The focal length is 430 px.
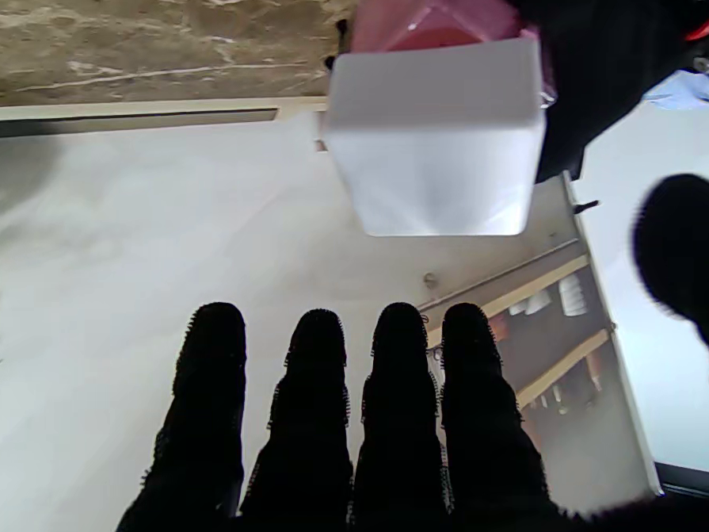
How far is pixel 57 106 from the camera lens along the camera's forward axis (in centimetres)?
50.1

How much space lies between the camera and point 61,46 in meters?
0.393

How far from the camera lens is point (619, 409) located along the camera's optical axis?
3.622 feet

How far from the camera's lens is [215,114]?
2.072 feet

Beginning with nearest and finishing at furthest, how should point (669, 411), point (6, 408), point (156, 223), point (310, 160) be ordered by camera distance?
point (6, 408)
point (156, 223)
point (310, 160)
point (669, 411)

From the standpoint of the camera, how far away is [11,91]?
44.8 cm

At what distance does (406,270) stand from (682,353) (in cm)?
161.2

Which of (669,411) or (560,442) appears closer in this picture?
(560,442)

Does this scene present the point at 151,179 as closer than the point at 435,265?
Yes

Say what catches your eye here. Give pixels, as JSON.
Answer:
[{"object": "cap", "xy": [434, 133]}]

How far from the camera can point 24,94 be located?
18.11 inches

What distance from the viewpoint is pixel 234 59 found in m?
0.478

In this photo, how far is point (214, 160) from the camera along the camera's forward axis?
66.4 centimetres

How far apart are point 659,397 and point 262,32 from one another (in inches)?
84.06

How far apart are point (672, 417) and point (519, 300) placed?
1452mm

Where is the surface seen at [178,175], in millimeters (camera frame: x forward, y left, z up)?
(636, 244, 127)

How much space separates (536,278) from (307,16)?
0.798 metres

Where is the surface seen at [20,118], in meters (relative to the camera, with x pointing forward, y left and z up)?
(0.508, 0.364, 0.162)
